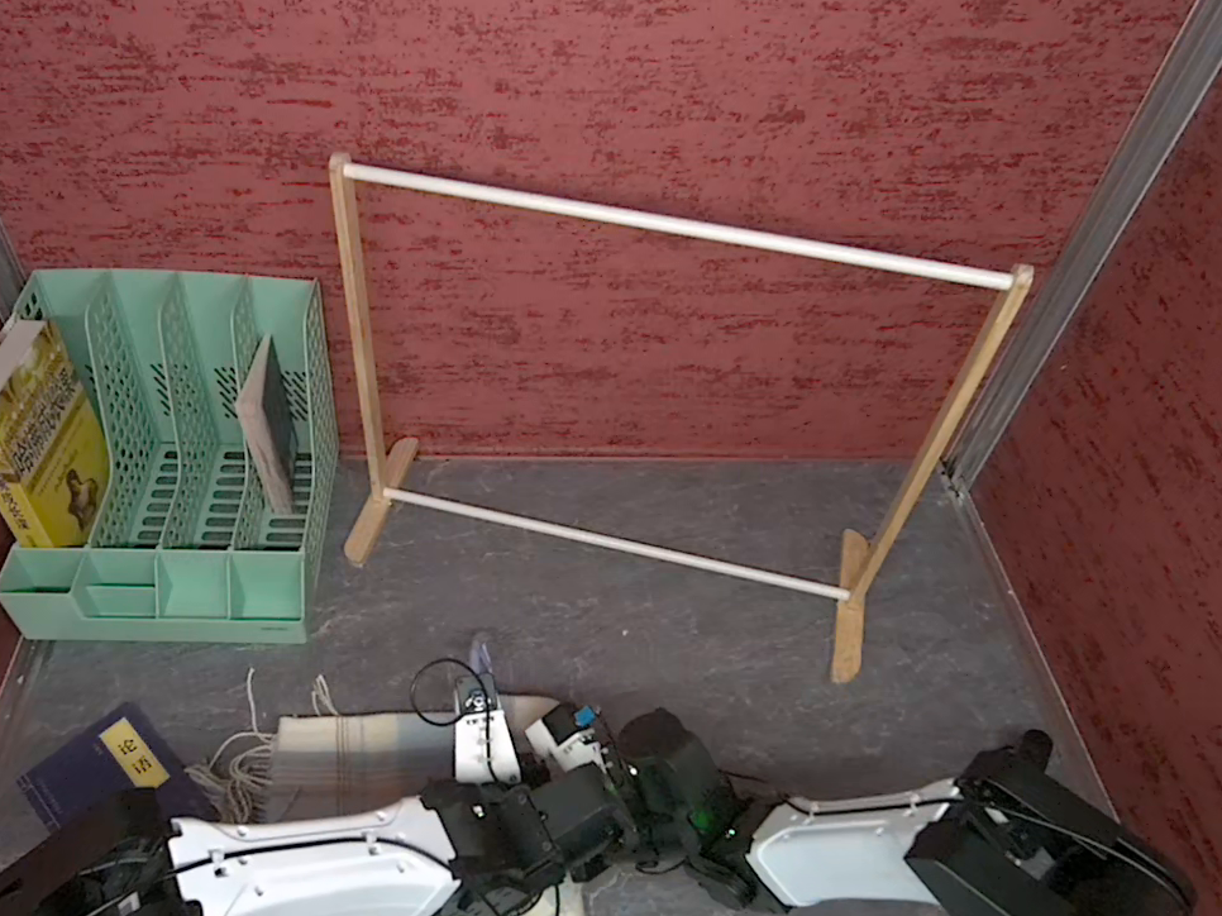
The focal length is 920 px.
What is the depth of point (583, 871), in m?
0.76
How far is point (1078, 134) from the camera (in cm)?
92.5
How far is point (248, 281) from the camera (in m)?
1.05
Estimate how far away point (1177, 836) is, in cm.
89.1
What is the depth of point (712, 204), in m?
0.98
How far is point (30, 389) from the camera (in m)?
0.96
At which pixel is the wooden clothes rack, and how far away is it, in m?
(390, 459), 1.225 m
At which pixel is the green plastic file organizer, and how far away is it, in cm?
(191, 556), 101.3 cm
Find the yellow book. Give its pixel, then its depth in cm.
(25, 421), 95.7 cm
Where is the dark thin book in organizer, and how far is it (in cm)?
(263, 410), 103.2 cm
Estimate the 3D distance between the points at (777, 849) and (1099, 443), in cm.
68.1
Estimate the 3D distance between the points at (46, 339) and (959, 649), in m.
1.08
